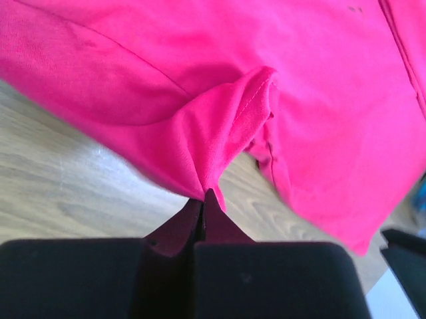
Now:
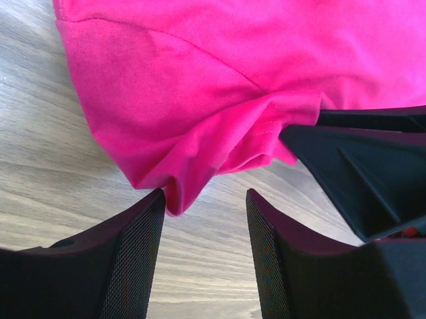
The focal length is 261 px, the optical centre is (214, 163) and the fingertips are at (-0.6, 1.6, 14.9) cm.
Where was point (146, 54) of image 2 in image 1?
[67, 46]
